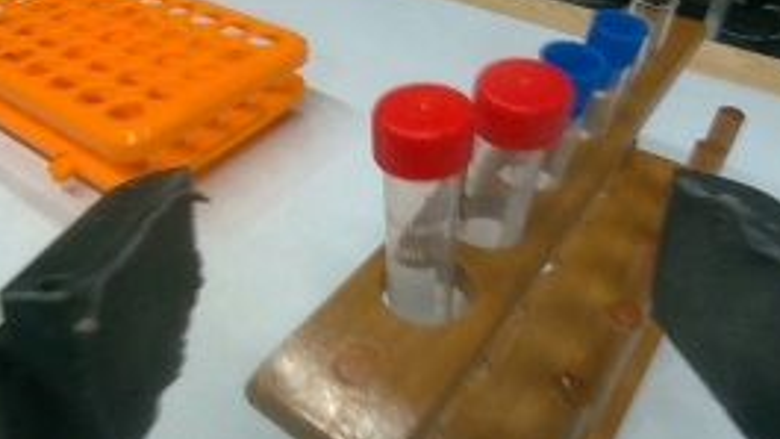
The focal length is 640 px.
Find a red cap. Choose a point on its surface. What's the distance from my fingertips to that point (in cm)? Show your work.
Where the fingertips would meet: pixel (411, 210), depth: about 11.2 cm
Red cap: pixel (425, 113), depth: about 10.8 cm
Forward = object depth - fingertip depth = 10.8 - 11.2 = -0.4 cm
Right of the fingertips: about 0.2 cm
Down from the fingertips: about -1.7 cm
Distance = sqrt(forward^2 + right^2 + down^2) = sqrt((-0.4)^2 + 0.2^2 + (-1.7)^2) = 1.8 cm
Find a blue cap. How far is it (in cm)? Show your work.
Position in the image: (619, 30)
Opposite edges: (589, 35), (634, 58)
Apparent size = sqrt((634 - 589)^2 + (58 - 35)^2) = 51 px
True size: about 1.4 cm
Distance = focal length * true size / apparent size = 640 * 1.4 / 51 = 17.6 cm
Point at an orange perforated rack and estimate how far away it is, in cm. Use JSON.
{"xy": [122, 72], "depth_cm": 31.5}
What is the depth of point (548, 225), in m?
0.169
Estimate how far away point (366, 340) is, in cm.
14.1
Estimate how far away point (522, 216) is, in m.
0.157
